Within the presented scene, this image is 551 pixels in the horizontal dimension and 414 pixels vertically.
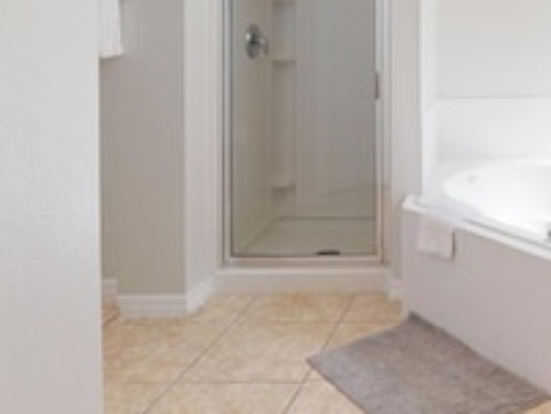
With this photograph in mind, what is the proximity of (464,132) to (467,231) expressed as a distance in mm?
1112

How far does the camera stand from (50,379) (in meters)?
0.88

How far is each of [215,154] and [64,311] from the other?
107 inches

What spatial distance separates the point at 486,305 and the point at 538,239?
1.09 ft

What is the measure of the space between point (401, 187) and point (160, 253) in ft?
3.54

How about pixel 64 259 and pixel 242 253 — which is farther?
pixel 242 253

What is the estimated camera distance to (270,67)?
3.76m

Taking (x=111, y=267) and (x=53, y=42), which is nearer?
(x=53, y=42)

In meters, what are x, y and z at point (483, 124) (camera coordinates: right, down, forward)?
(1.07, -0.42, 3.59)

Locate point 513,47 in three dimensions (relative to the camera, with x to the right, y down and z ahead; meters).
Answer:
(1.21, -0.82, 3.51)

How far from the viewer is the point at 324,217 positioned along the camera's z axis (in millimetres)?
3773

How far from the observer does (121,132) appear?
11.3 feet

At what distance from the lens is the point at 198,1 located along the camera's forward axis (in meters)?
3.39

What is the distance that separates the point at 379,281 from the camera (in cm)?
351

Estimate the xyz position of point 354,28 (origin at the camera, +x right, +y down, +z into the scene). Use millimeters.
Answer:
(389, -884, 3546)

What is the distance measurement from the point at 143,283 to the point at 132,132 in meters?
0.66

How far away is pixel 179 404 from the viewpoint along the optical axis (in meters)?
2.67

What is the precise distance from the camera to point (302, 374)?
2.76m

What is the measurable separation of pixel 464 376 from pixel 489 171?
1.22 metres

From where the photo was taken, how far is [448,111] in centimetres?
363

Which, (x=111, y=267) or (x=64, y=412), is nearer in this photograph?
(x=64, y=412)
